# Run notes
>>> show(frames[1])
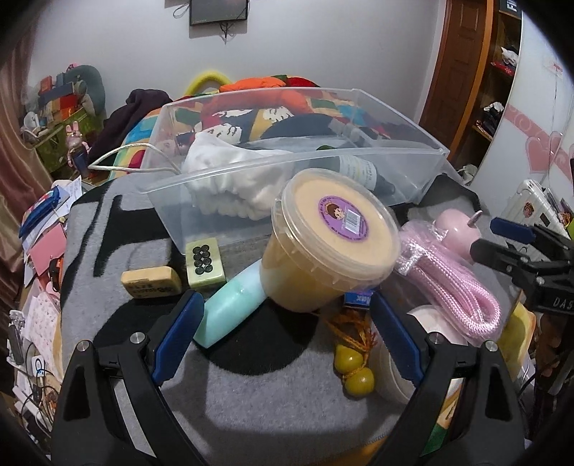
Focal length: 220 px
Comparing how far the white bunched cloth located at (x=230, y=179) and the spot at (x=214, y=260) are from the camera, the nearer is the white bunched cloth located at (x=230, y=179).
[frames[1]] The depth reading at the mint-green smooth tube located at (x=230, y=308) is 12.3 cm.
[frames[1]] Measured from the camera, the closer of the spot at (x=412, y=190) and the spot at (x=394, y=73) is the spot at (x=412, y=190).
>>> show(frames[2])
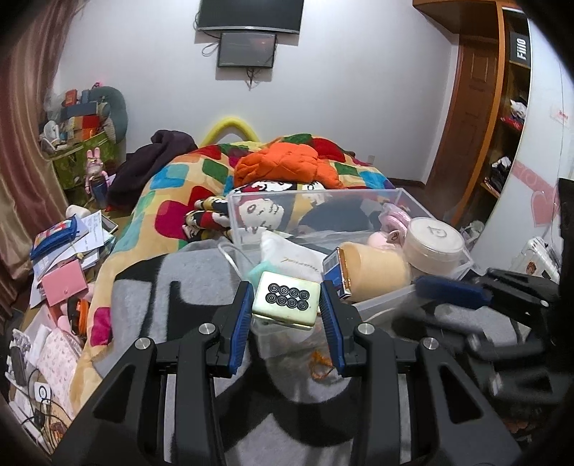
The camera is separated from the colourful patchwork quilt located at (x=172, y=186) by 63.3 cm.
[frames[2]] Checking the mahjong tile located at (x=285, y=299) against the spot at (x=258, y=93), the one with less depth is the mahjong tile located at (x=285, y=299).
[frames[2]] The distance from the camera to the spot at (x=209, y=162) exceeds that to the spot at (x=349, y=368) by 70.7 cm.
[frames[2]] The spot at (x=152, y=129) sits 135.1 cm from the camera.
